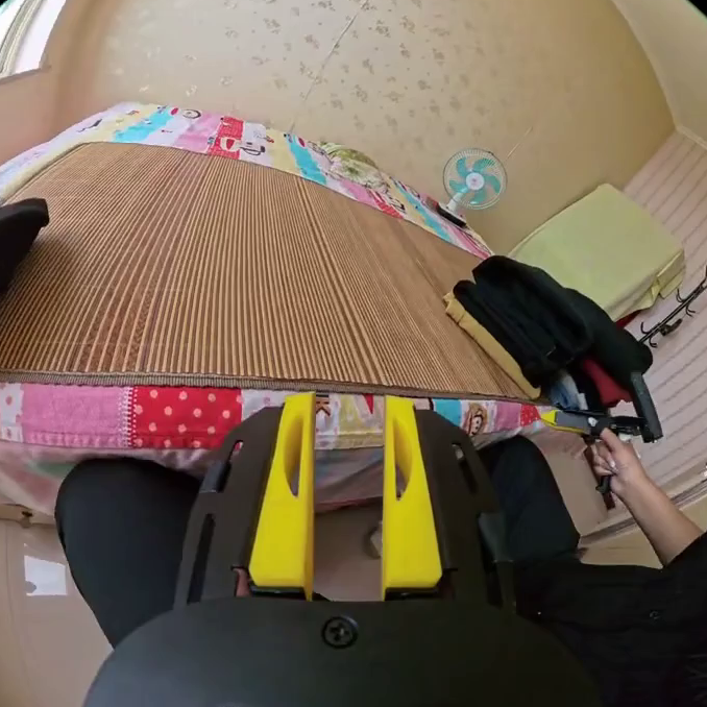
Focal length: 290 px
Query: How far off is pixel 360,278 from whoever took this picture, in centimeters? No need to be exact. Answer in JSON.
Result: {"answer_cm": 58}
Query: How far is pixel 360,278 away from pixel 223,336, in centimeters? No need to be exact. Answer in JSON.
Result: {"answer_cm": 33}
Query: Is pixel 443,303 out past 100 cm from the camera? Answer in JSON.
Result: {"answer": false}
